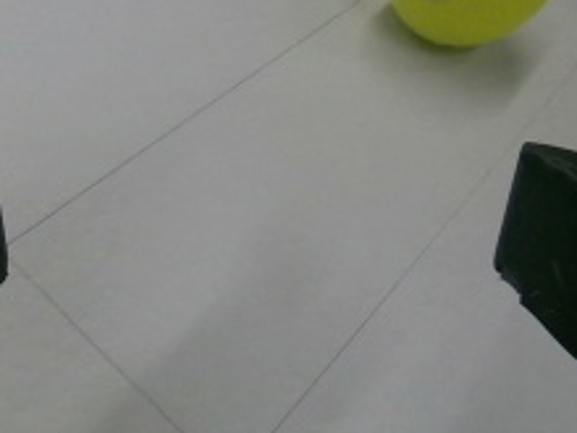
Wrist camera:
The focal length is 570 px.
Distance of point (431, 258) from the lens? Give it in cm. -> Roughly 18.3 cm from the viewpoint.
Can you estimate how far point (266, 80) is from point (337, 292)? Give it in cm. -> Close to 9.3 cm.
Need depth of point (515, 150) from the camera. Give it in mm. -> 221 mm, roughly.
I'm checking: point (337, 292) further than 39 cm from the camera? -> nope
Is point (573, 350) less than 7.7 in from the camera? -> yep
